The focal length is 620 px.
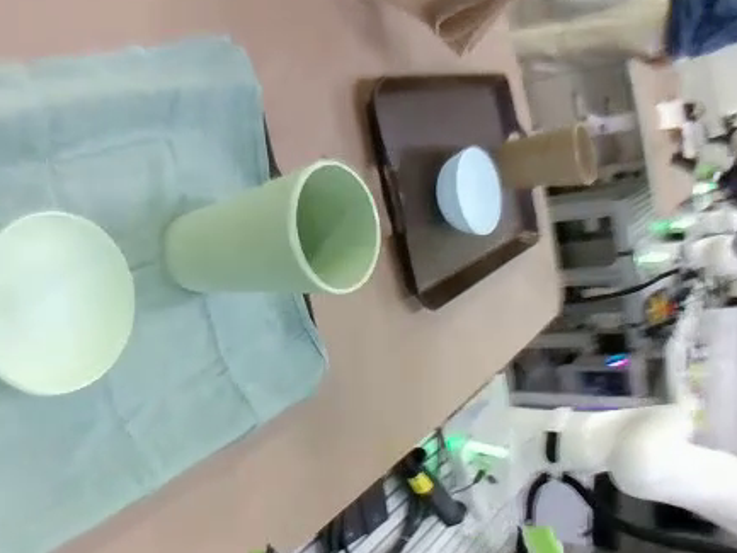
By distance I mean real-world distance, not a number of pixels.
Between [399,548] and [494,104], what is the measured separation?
0.735 meters

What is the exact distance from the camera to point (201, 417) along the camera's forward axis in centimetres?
48.2

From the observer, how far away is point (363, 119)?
27.68 inches

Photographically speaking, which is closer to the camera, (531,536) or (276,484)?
(531,536)

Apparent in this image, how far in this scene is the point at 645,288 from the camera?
7.403 feet

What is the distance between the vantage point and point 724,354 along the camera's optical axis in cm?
233.9

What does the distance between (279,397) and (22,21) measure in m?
0.386

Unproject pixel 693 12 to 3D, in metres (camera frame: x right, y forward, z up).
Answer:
(1.234, 2.005, 1.044)

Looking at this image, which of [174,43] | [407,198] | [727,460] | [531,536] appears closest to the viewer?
[531,536]

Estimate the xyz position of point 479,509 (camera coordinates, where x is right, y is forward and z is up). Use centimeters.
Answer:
(21.2, 110.4, -44.1)

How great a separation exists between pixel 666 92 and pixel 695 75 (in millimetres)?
1693

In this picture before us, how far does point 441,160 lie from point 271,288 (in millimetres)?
469

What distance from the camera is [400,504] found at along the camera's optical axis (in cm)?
94.1

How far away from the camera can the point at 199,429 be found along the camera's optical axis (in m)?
0.477

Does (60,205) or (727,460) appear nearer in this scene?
(60,205)

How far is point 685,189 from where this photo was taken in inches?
95.81

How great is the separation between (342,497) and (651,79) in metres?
2.161

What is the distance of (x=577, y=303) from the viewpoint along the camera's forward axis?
257.3cm

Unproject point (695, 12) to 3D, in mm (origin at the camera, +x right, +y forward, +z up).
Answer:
(1239, 2001, 1043)

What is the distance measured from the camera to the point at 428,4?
71.1 cm

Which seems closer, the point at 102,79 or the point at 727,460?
the point at 102,79

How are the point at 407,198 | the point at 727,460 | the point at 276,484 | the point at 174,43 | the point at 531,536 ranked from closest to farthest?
the point at 531,536, the point at 174,43, the point at 276,484, the point at 407,198, the point at 727,460

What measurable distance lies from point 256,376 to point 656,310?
216.4cm
